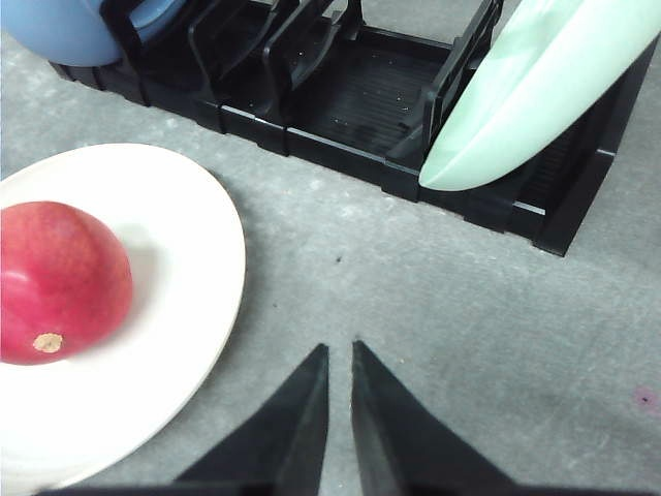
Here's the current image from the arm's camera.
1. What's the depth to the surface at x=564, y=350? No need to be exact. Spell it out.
two hundred twenty-three millimetres
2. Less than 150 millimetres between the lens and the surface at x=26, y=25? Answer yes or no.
no
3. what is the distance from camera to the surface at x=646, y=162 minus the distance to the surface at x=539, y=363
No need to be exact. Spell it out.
forty-eight millimetres
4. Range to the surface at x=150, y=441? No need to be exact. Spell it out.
two hundred twenty-eight millimetres
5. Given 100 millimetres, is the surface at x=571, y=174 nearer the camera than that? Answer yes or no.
no
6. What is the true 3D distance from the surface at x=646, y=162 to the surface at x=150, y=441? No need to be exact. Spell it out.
three hundred six millimetres
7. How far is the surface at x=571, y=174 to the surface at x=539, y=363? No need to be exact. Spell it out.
eighty-nine millimetres
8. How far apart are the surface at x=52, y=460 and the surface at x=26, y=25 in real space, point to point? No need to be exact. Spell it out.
two hundred forty-three millimetres
